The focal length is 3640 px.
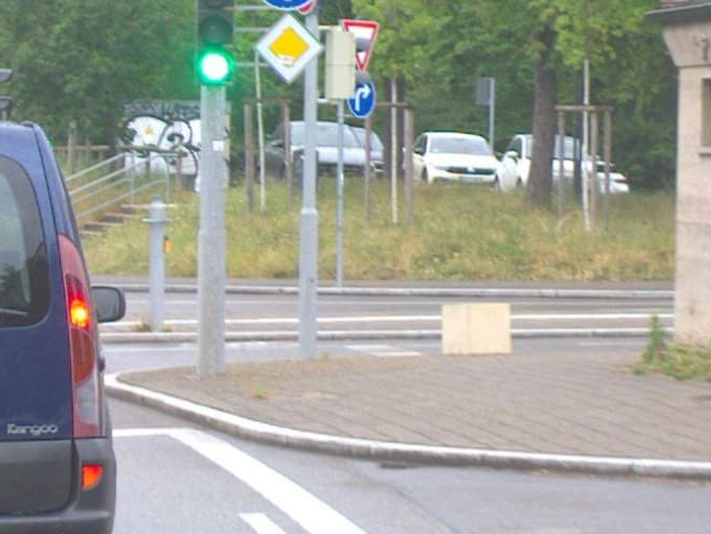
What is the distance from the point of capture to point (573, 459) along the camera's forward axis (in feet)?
66.5

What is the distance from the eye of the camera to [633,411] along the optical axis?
2313 centimetres

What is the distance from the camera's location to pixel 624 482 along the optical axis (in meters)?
19.8

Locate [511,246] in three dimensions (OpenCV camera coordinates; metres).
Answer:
(2.28, -0.30, 53.22)

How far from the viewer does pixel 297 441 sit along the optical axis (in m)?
22.3

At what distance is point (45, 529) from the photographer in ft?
37.8

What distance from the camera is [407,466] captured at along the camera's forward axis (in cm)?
2087

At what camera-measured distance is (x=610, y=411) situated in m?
23.3

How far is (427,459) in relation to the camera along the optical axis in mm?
20974

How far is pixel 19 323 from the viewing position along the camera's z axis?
11.5 metres

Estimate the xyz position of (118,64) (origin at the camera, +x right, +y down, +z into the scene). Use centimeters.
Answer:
(-433, -367, 6646)

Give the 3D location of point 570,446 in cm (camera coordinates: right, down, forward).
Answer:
(123, 102, 2087)
